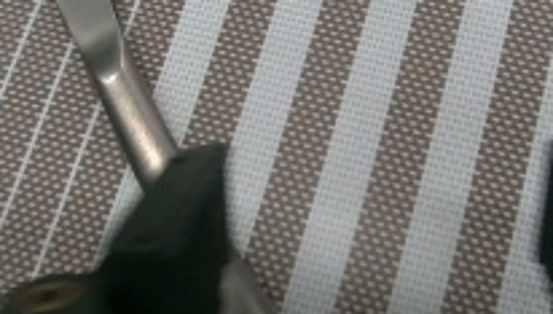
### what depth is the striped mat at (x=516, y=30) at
approx. 13.5 cm

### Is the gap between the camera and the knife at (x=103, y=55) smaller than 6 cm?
nope

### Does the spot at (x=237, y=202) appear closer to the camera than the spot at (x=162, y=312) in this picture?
nope

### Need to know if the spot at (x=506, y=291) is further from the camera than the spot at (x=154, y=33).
nope

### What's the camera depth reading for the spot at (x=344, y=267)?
approx. 13.0 cm

